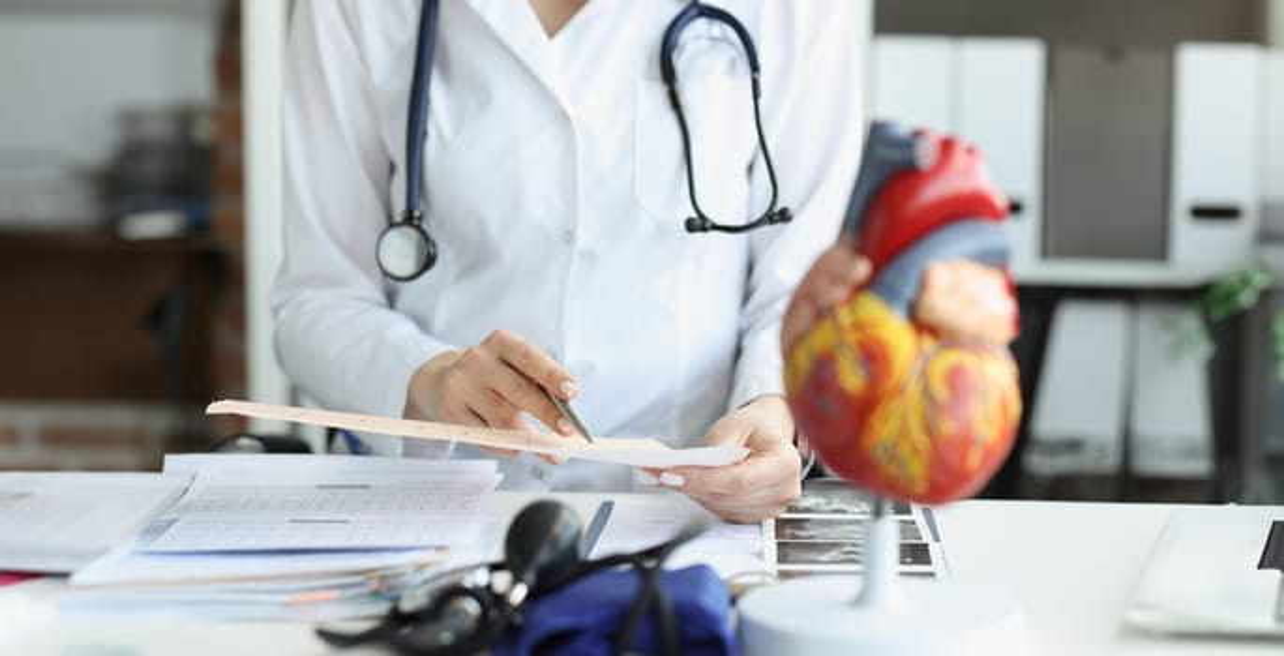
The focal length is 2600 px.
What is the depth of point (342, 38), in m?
1.675
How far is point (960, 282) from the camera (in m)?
1.135
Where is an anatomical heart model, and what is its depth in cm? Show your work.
Location: (911, 327)
Edge pixels: (900, 495), (923, 132)
Apparent size = √((923 - 900)² + (495 - 132)²) = 364 px
True size ≈ 15.9 cm
Depth = focal length · true size / apparent size = 2600 · 15.9 / 364 = 113.6 cm
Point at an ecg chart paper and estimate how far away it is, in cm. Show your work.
Location: (325, 510)
Edge pixels: (141, 536), (493, 488)
Apparent size = √((493 - 141)² + (536 - 488)²) = 355 px
True size ≈ 19.3 cm
Depth = focal length · true size / apparent size = 2600 · 19.3 / 355 = 141.4 cm
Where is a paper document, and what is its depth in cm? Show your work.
Location: (495, 435)
Edge pixels: (207, 409), (743, 458)
Apparent size = √((743 - 207)² + (458 - 409)²) = 538 px
True size ≈ 28.2 cm
Depth = focal length · true size / apparent size = 2600 · 28.2 / 538 = 136.3 cm
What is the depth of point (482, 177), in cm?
164.5
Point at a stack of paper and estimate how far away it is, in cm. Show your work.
Location: (291, 536)
Edge pixels: (74, 578), (493, 488)
Apparent size = √((493 - 74)² + (578 - 488)²) = 429 px
True size ≈ 22.2 cm
Depth = focal length · true size / apparent size = 2600 · 22.2 / 429 = 134.5 cm
